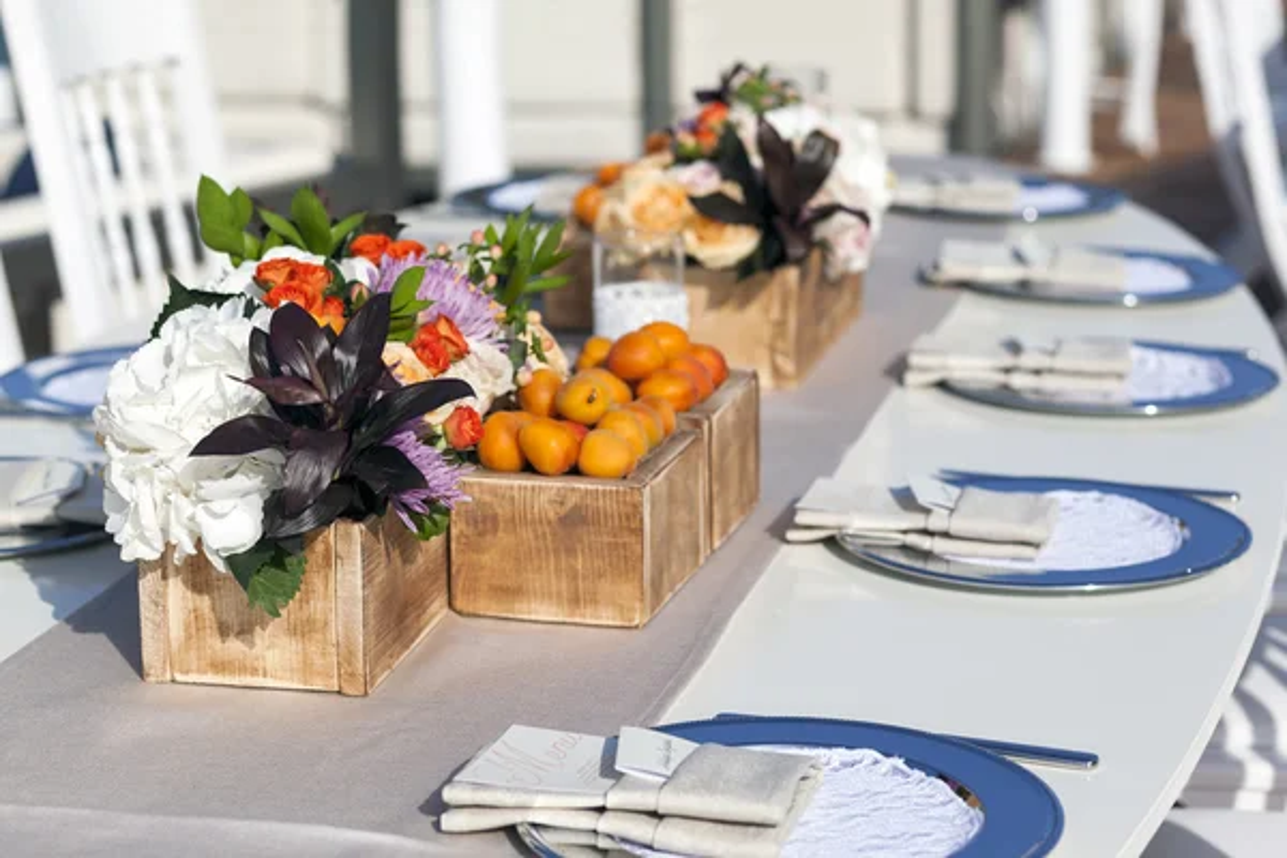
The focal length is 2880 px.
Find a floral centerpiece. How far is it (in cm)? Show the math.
Pixel: (314, 385)
Edges: (108, 513), (558, 230)
Apparent span = √((558 - 108)² + (513 - 230)²) = 532 px
Real span ≈ 36.1 cm
Distance = focal length · real span / apparent span = 2880 · 36.1 / 532 = 195.4 cm
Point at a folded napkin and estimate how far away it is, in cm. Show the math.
Pixel: (927, 522)
Edges: (796, 511), (1054, 526)
Apparent span = √((1054 - 796)² + (526 - 511)²) = 258 px
Real span ≈ 20.3 cm
Distance = focal length · real span / apparent span = 2880 · 20.3 / 258 = 226.6 cm
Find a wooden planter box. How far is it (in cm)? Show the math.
Pixel: (738, 312)
Edges: (550, 292), (848, 324)
Apparent span = √((848 - 550)² + (324 - 292)²) = 300 px
Real span ≈ 29.7 cm
Distance = focal length · real span / apparent span = 2880 · 29.7 / 300 = 285.1 cm
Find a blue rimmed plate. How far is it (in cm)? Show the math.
Pixel: (1176, 567)
Edges: (841, 550), (1249, 537)
Apparent span = √((1249 - 841)² + (550 - 537)²) = 408 px
Real span ≈ 31.5 cm
Distance = focal length · real span / apparent span = 2880 · 31.5 / 408 = 222.4 cm
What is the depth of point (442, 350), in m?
2.097
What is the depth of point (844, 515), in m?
2.280
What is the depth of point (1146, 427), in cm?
266.4
